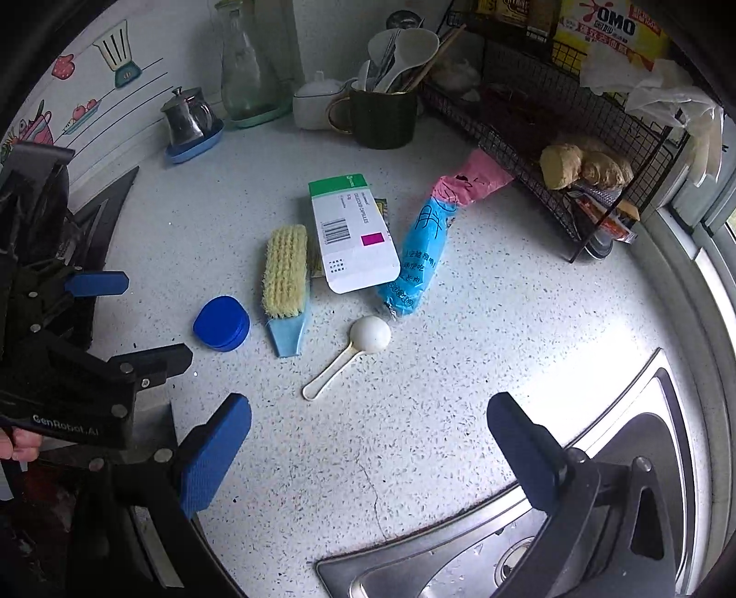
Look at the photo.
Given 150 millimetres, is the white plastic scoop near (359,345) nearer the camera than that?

No.

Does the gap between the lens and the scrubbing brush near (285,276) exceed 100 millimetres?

Yes.

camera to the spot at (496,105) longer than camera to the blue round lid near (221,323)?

Yes.

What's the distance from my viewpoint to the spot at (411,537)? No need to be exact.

Depth: 144 millimetres.

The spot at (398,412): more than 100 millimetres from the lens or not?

Yes.

